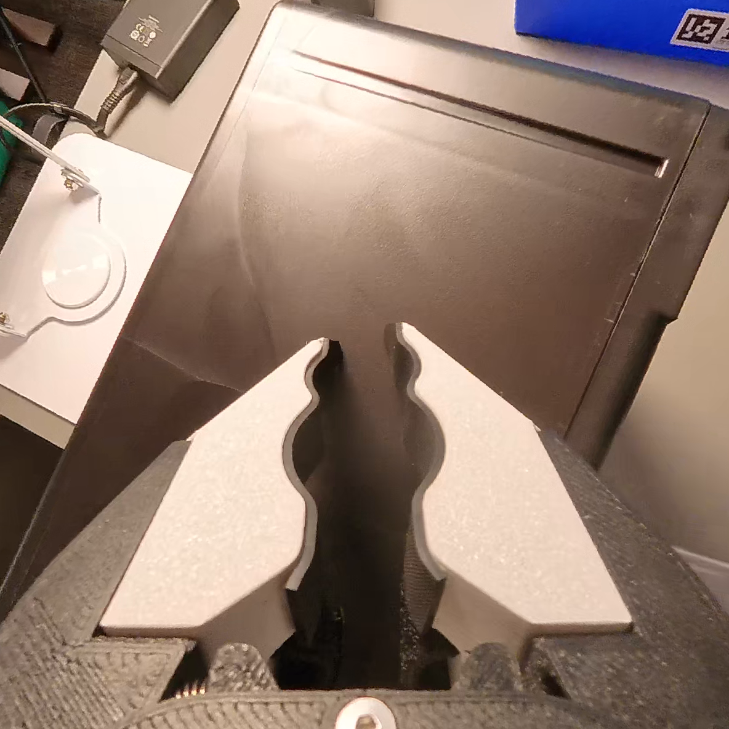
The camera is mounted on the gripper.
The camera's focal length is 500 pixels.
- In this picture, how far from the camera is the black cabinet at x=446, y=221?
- 16.3 centimetres.
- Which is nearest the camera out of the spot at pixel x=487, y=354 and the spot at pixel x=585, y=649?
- The spot at pixel x=585, y=649.
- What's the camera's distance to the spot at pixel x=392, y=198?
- 16.9 centimetres.
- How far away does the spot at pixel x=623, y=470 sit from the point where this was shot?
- 33.2 centimetres.
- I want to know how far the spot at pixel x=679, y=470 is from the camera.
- 32.6 centimetres.
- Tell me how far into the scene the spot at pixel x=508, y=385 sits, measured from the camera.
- 14.8 centimetres.
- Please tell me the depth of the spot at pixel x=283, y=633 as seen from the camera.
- 7.0 centimetres.
